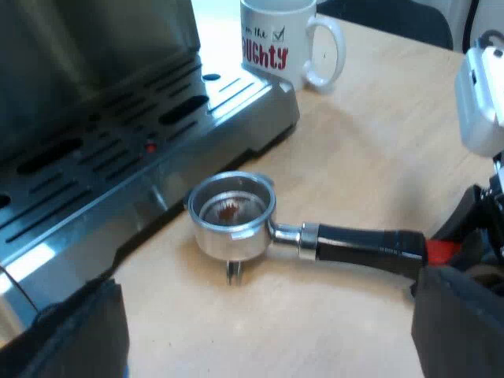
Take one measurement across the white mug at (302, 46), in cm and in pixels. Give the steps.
Actual size ≈ 11.2 cm
Edges: (242, 46), (344, 46)
Apparent size = 344 − 242 = 102 px
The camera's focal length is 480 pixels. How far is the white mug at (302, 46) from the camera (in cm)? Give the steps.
Distance = focal length × actual size ÷ apparent size = 480 × 11.2 ÷ 102 = 52.7 cm
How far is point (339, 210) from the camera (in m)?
0.408
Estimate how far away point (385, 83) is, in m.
0.563
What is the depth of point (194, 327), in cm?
32.5
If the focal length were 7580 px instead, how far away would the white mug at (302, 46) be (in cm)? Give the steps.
Distance = focal length × actual size ÷ apparent size = 7580 × 11.2 ÷ 102 = 832.3 cm
